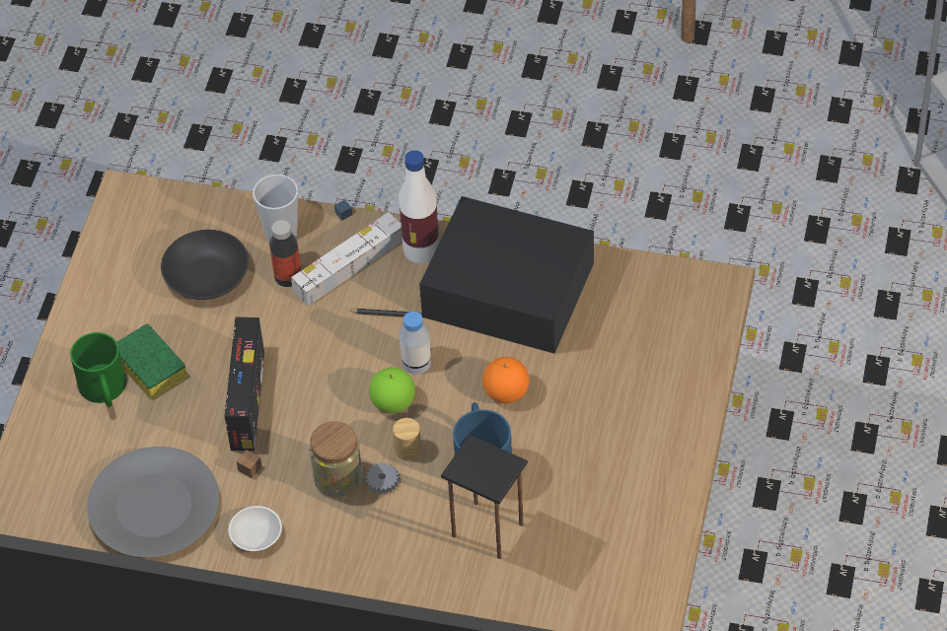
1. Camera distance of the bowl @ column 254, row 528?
4.25 m
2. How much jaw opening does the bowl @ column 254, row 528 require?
0.08 m
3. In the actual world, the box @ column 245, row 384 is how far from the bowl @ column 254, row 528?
0.23 m
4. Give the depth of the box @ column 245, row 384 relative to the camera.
4.31 m
